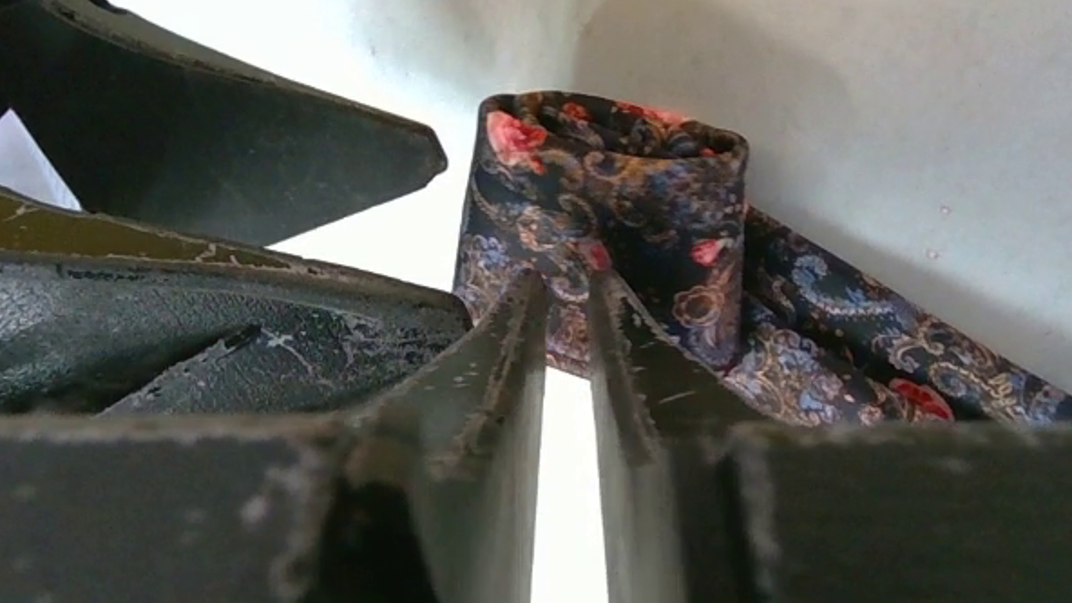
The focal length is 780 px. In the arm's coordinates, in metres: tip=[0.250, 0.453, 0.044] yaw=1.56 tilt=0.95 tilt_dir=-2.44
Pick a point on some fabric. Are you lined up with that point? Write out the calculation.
Fabric: pixel (607, 178)
Going straight down, the gripper lands at: (564, 283)
Gap right in the picture ~ 0.013 m
Gap up in the picture ~ 0.022 m
Picture right, in the arm's axes = (cos(yaw), sin(yaw)) = (cos(1.56), sin(1.56)) = (0.011, 1.000)
Picture up, in the arm's axes = (-sin(yaw), cos(yaw)) = (-1.000, 0.011)
Move = gap right * picture right + gap up * picture up = 0.013 * (0.011, 1.000) + 0.022 * (-1.000, 0.011) = (-0.022, 0.013) m
Goal = tip + move = (0.250, 0.453) + (-0.022, 0.013) = (0.228, 0.466) m
Length of the move = sqrt((-0.022)**2 + 0.013**2) = 0.026 m
Lined up (within 0.02 m)? 0.026 >= 0.02, so no
